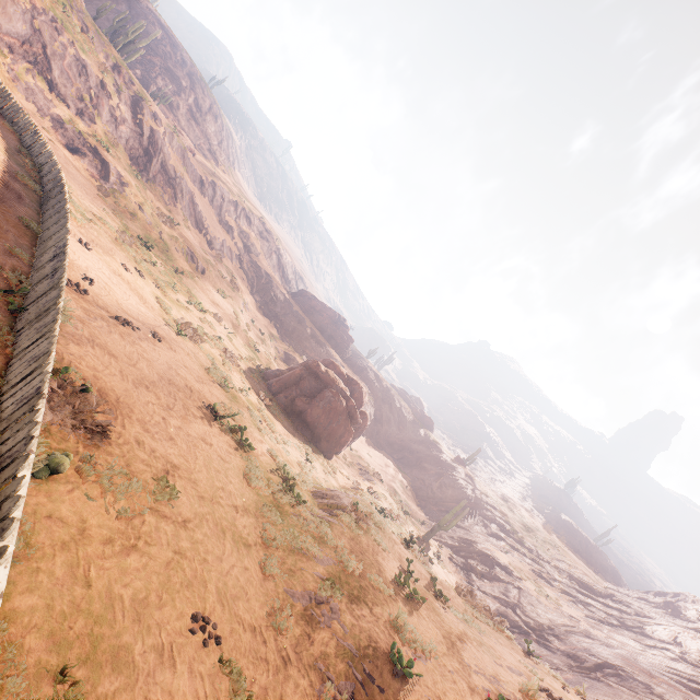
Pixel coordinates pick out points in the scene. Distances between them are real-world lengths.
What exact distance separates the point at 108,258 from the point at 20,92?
1751 cm

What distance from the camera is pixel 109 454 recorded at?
225 inches

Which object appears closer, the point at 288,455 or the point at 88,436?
the point at 88,436

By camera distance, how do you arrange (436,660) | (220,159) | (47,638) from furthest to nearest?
(220,159)
(436,660)
(47,638)

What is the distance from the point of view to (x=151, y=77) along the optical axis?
51.4m

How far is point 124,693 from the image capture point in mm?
3463

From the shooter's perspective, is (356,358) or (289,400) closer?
(289,400)

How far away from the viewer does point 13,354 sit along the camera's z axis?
17.6 ft

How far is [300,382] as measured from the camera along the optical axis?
80.7 feet

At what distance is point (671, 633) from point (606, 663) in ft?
57.9

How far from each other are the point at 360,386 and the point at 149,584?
2362 centimetres

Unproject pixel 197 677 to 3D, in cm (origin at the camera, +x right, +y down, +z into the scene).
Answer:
(-186, 399, 426)

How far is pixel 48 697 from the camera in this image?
2875 mm

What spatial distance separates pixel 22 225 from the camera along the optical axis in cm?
962

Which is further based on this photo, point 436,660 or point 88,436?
point 436,660

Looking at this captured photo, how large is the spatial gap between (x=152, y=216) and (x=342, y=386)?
1918 centimetres

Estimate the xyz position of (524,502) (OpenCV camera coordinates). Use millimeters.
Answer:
(32772, 28663, 65750)

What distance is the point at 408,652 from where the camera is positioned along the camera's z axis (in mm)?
7391

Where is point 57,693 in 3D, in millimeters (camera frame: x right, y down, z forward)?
(-2452, 2883, 2934)

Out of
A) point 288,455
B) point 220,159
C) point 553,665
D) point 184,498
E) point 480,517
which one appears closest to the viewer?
point 184,498

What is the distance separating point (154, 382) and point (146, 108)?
36.9 metres

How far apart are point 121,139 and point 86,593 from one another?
36.7 metres

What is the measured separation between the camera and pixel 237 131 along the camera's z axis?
74625mm
